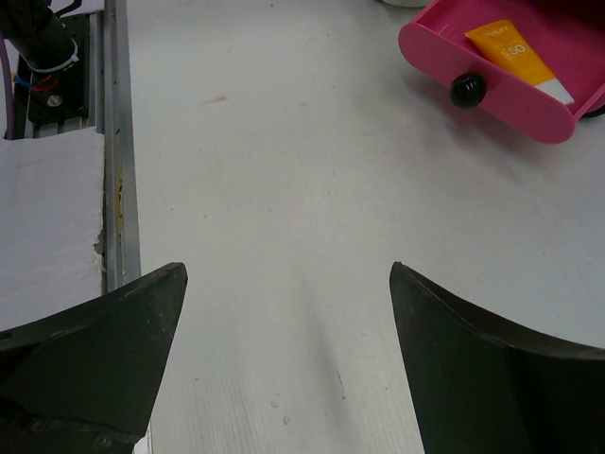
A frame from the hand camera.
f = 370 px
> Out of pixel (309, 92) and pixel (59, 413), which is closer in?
Pixel (59, 413)
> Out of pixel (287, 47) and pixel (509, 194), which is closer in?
Pixel (509, 194)
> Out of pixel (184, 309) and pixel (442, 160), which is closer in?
Pixel (184, 309)
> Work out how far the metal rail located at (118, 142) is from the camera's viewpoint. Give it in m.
Approximately 0.435 metres
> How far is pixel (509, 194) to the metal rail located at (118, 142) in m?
Approximately 0.433 metres
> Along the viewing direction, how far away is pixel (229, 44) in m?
Approximately 0.491 metres
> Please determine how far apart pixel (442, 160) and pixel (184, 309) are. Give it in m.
Approximately 0.296 metres
